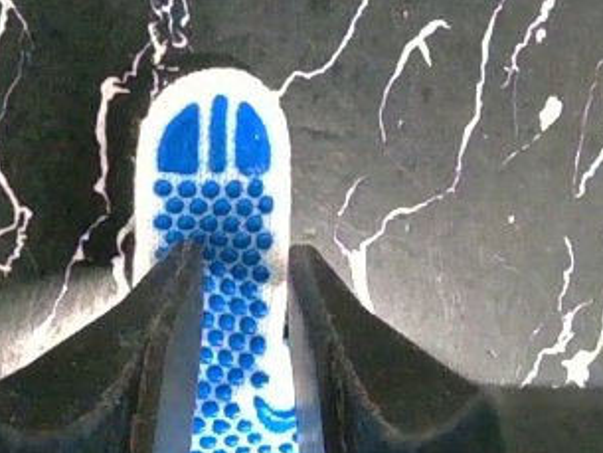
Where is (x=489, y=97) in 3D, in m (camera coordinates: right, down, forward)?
(0.041, -0.028, 0.172)

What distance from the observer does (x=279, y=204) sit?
0.146 m

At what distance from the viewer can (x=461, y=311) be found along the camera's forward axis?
0.620ft

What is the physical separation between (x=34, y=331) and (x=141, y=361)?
6.9cm

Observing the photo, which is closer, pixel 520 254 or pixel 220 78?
pixel 220 78

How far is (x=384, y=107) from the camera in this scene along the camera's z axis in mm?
163

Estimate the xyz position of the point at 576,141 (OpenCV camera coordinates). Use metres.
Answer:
(0.064, -0.020, 0.186)

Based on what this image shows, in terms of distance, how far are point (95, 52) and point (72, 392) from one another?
0.078 metres

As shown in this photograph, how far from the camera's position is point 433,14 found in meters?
0.160

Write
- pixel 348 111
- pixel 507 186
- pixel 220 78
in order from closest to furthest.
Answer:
pixel 220 78 < pixel 348 111 < pixel 507 186

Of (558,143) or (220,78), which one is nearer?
(220,78)

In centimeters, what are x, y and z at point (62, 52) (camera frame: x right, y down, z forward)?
(-4.3, -3.1, 13.4)

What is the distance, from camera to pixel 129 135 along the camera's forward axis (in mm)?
144

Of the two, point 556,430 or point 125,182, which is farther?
point 125,182

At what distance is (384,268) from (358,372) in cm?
9.2

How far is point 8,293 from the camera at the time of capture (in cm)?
14.5

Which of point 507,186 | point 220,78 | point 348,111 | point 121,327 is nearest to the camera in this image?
point 121,327

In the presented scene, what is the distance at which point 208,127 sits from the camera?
140 millimetres

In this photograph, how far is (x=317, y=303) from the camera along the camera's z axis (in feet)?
0.365

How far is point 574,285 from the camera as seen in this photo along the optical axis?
20.0 centimetres

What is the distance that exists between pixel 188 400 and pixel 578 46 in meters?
0.118

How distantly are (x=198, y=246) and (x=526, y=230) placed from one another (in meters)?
0.087

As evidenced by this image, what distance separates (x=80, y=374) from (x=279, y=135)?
0.236ft
